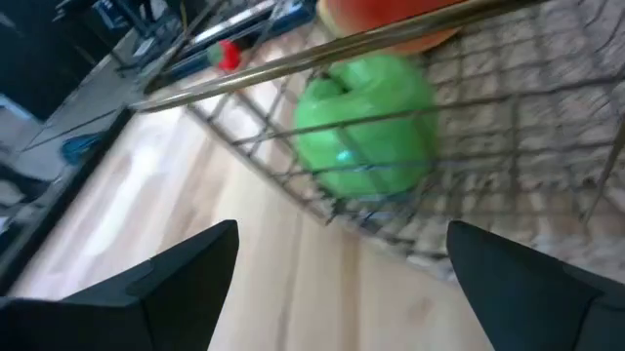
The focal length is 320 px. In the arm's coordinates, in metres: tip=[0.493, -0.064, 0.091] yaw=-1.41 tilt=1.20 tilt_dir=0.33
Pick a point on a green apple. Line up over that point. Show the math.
Green apple: pixel (376, 87)
Going straight down, the gripper lands at: (396, 315)
Gap right in the image ≈ 0.025 m, ignoring height (the point only appears left of the landing spot because of the viewpoint)
Gap up in the image ≈ 0.067 m
Image right, in the arm's axes = (cos(yaw), sin(yaw)) = (cos(-1.41), sin(-1.41)) = (0.160, -0.987)
Image up, in the arm's axes = (-sin(yaw), cos(yaw)) = (0.987, 0.160)
Move = gap right · image right + gap up · image up = 0.025 · (0.160, -0.987) + 0.067 · (0.987, 0.160) = (0.070, -0.014) m
New position = tip + move = (0.493, -0.064) + (0.070, -0.014) = (0.563, -0.078) m
Distance to move = √(0.070² + (-0.014)²) = 0.071 m
Lined up before the move (within 0.02 m)? 0.071 ≥ 0.02, so no
